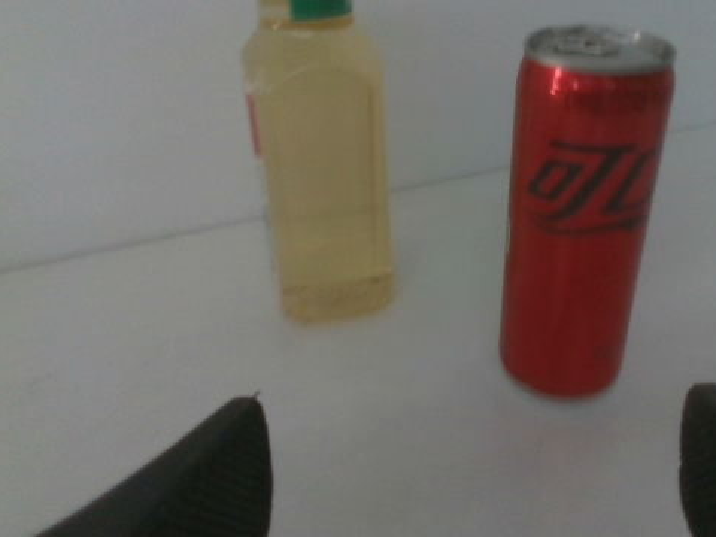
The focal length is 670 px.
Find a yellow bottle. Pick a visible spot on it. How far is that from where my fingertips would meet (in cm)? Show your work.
Where the fingertips would meet: pixel (472, 444), depth ≈ 11.9 cm
Yellow bottle: pixel (319, 164), depth ≈ 30.3 cm
Forward = object depth - fingertip depth = 30.3 - 11.9 = 18.4 cm
Right of the fingertips ≈ -6.2 cm
Down from the fingertips ≈ -7.8 cm
Total distance = sqrt(forward^2 + right^2 + down^2) = sqrt(18.4^2 + (-6.2)^2 + (-7.8)^2) = 20.9 cm
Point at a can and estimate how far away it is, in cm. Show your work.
Location: (585, 209)
Edge pixels: (509, 200), (647, 222)
Span in the image = sqrt((647 - 509)^2 + (222 - 200)^2) = 140 px
Actual span ≈ 5.4 cm
Distance = focal length * actual span / span in the image = 670 * 5.4 / 140 = 25.8 cm
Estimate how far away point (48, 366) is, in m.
0.32
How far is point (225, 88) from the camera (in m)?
0.41
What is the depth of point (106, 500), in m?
0.08
